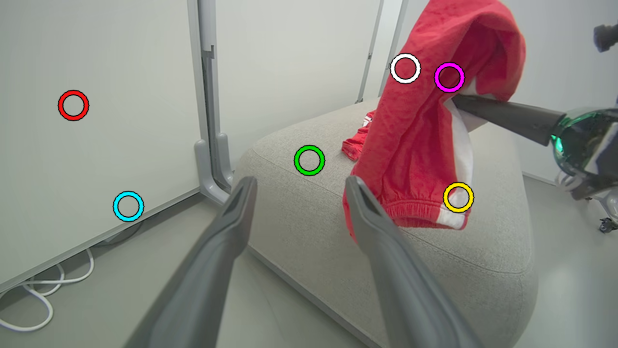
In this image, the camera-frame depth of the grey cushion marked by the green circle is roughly 44.9 cm.
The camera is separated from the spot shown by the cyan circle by 60.6 cm.
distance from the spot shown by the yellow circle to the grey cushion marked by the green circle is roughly 29.4 cm
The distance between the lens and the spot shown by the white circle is 16.7 cm.
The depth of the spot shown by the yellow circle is 18.2 cm.
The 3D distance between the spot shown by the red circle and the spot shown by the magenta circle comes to 63.4 cm.
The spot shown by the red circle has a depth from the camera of 44.2 cm.
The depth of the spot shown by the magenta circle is 18.0 cm.
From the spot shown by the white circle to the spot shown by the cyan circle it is 72.3 cm.
